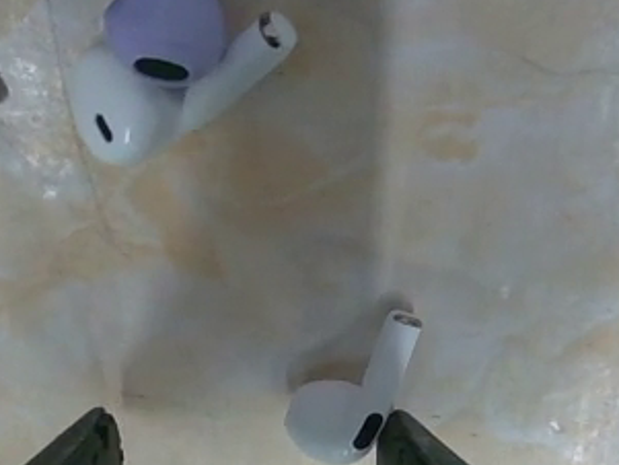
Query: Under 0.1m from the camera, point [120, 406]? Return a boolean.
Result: false
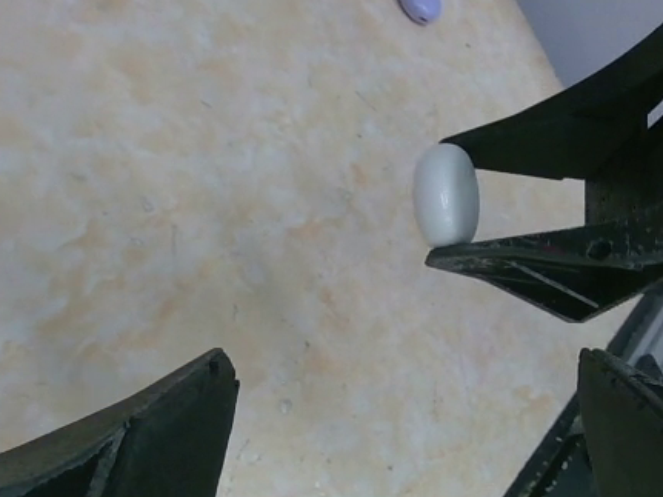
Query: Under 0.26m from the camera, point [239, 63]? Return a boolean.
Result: false
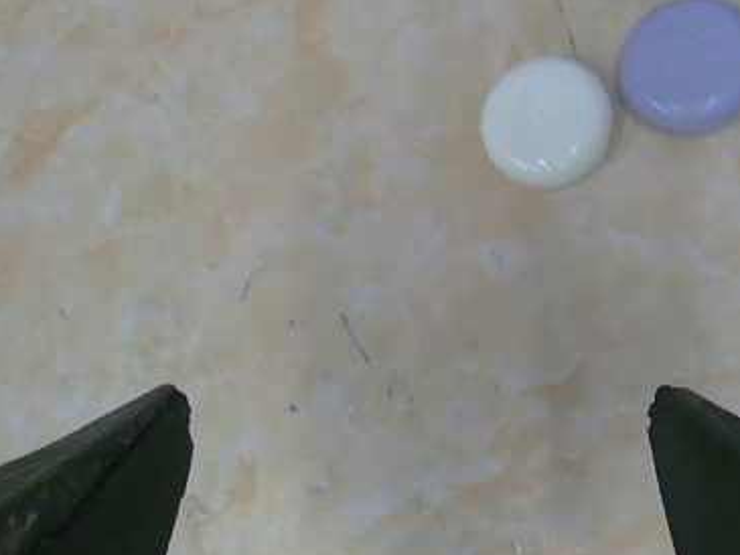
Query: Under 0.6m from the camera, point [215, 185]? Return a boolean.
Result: true
